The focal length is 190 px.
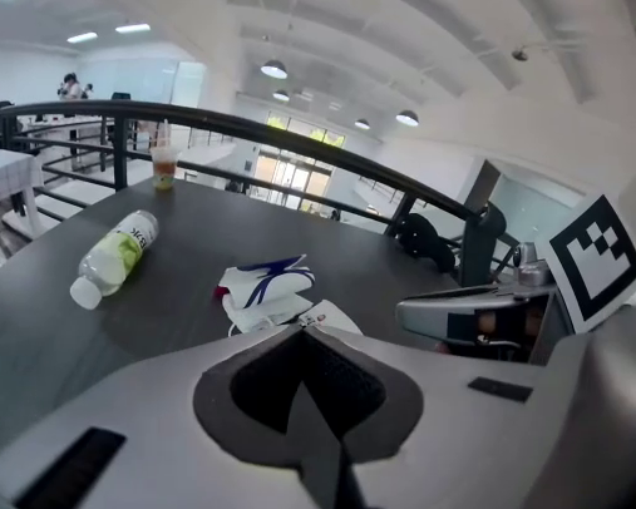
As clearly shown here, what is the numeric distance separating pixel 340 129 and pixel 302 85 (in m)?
1.997

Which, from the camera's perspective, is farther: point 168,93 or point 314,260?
point 168,93

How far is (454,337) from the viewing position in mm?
124

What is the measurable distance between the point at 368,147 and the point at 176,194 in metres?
7.309

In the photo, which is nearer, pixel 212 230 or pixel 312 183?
pixel 212 230

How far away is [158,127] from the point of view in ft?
7.267

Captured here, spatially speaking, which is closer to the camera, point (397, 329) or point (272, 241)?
point (397, 329)

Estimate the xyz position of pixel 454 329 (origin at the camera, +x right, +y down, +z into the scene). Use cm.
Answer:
(10.3, 5.8, 12.5)

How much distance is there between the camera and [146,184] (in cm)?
44.5

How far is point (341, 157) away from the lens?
710 mm

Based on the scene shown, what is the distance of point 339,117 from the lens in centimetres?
548.6

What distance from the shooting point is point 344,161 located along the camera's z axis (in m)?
0.721

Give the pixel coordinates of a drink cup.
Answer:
(161, 166)

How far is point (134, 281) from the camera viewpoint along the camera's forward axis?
22.0cm

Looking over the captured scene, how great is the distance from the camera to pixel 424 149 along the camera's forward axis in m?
4.525

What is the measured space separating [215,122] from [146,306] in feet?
2.246

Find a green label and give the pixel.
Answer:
(114, 256)

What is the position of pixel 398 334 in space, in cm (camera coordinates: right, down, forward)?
(15.8, 15.8, 35.4)

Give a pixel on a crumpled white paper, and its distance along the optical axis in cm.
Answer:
(321, 319), 27.9 cm

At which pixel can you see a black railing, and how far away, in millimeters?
[272, 142], 640 millimeters

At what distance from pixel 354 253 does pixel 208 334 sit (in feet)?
1.466
